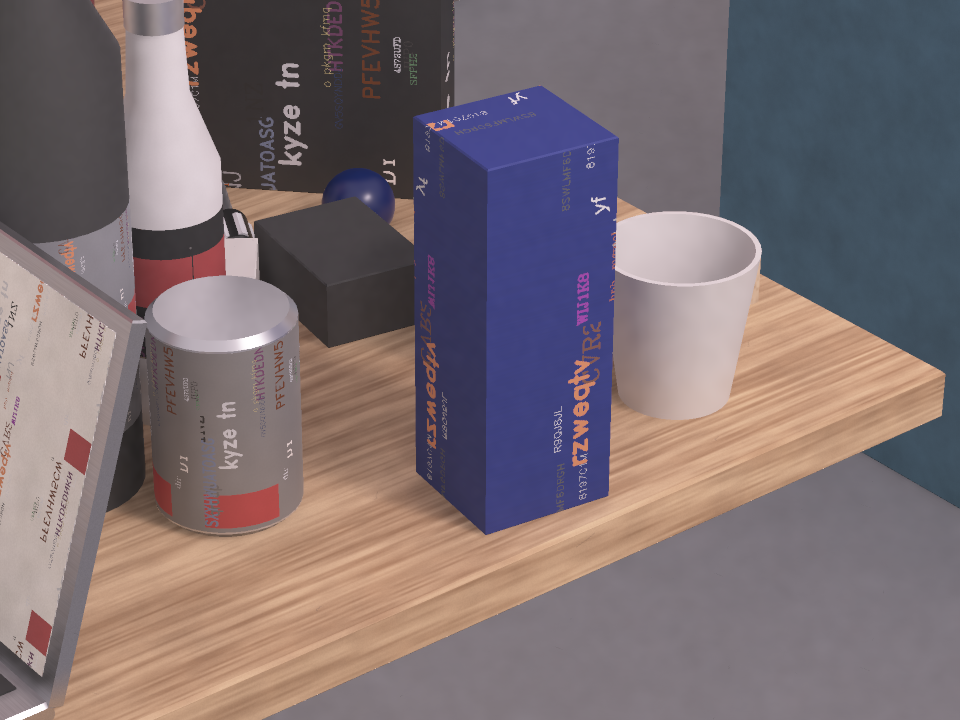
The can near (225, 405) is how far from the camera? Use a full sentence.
Seen from the camera, the can near (225, 405) lies at a depth of 1.43 m.
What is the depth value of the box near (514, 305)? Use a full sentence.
Measured from the camera, the box near (514, 305) is 1.42 m away.
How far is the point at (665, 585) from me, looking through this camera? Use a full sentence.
From the lens, the point at (665, 585) is about 2.95 m away.
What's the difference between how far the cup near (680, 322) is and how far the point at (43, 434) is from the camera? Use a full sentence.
The cup near (680, 322) sits deeper in the scene than the point at (43, 434), by 0.21 m.
